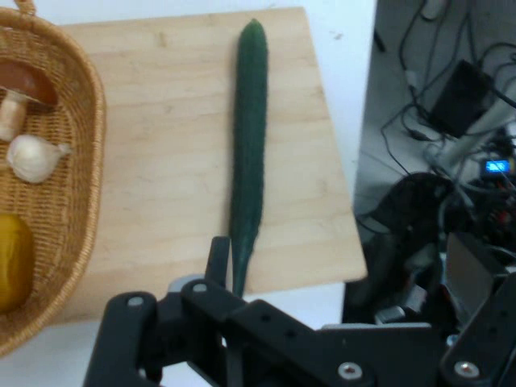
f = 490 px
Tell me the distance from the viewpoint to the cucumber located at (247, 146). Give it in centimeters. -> 53.0 centimeters
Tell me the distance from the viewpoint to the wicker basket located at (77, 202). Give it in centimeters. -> 51.8 centimeters
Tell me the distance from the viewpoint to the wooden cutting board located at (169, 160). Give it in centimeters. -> 55.4 centimeters
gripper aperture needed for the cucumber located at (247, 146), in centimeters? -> 3.5 centimeters
